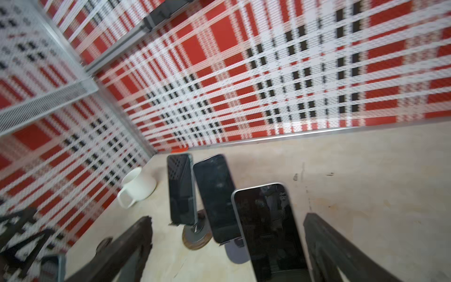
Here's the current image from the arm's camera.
to reach the phone at x=213, y=178 do the jaws go right? Write 1 for yes and 0 for no.

0

Need to align with the stand at x=196, y=235: what's my horizontal and vertical correction?

Aligning the claw with the stand at x=196, y=235 in the tool frame takes 7.6 centimeters left and 27.8 centimeters down.

Camera distance of the phone at x=213, y=178?

The phone at x=213, y=178 has a depth from the camera of 30.2 centimeters.

How far must the end effector move forward until its tips are level with the stand at x=196, y=235?

The fingertips would draw level with the stand at x=196, y=235 after a forward move of 18.1 centimeters.

